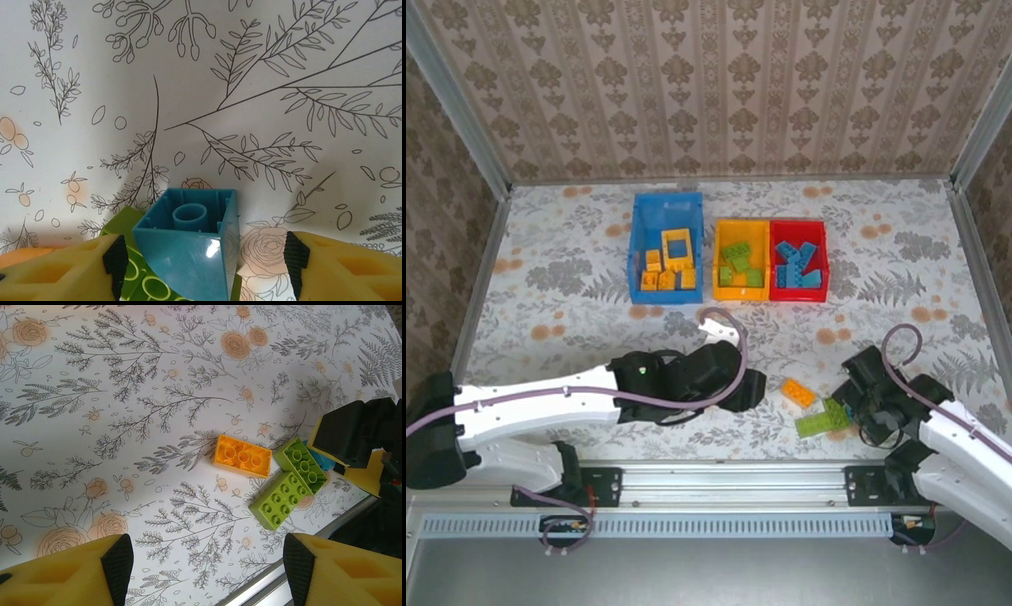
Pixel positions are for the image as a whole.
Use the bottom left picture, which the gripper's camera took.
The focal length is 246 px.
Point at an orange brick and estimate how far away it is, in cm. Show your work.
Location: (243, 455)
Edge pixels: (216, 449), (270, 466)
Apparent size = √((270 − 216)² + (466 − 449)²) = 57 px
Physical size ≈ 6.2 cm
Depth = focal length × physical size ÷ apparent size = 246 × 6.2 ÷ 57 = 26.8 cm
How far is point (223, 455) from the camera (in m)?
0.253
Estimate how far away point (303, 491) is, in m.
0.278
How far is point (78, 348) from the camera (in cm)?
24.2
